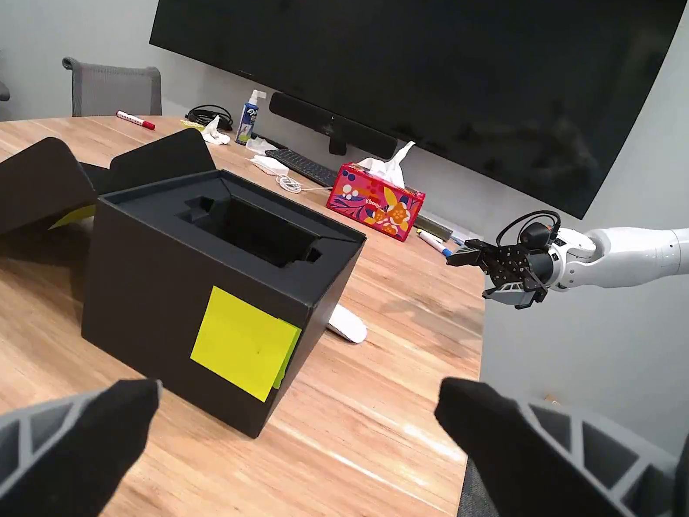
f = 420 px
Quick one: is the yellow-green sticky note @ column 244, row 348 under 2 inches wide?

nope

Find the distance between the box @ column 149, row 291 and the yellow-green sticky note @ column 244, row 348.

about 3.9 inches

